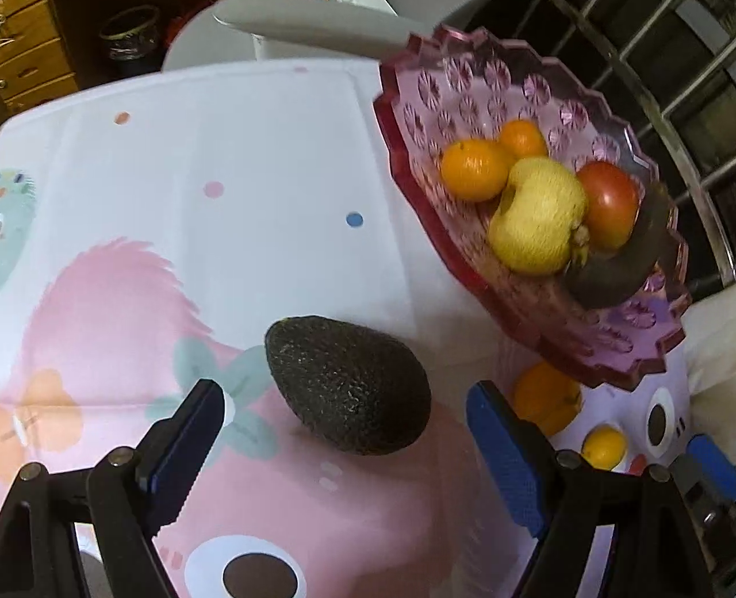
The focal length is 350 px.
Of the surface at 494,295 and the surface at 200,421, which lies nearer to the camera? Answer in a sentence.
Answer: From the camera's viewpoint, the closer of the surface at 494,295 and the surface at 200,421 is the surface at 200,421.
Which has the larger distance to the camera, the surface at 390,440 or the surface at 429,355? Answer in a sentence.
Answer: Given the surface at 390,440 and the surface at 429,355, the farther one from the lens is the surface at 429,355.
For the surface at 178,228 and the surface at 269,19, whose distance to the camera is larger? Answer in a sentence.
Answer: Of the surface at 178,228 and the surface at 269,19, the more distant from the viewpoint is the surface at 269,19.
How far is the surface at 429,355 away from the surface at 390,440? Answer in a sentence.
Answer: The surface at 429,355 and the surface at 390,440 sit about 7.2 centimeters from each other.
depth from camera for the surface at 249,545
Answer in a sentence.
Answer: The estimated depth of the surface at 249,545 from the camera is 14.7 centimeters.
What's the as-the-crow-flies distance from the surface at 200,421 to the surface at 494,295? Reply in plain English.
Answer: Straight-line distance, the surface at 200,421 to the surface at 494,295: 12.0 centimeters.
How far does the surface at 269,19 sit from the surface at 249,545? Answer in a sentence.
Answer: The estimated distance from the surface at 269,19 to the surface at 249,545 is 38.8 centimeters.
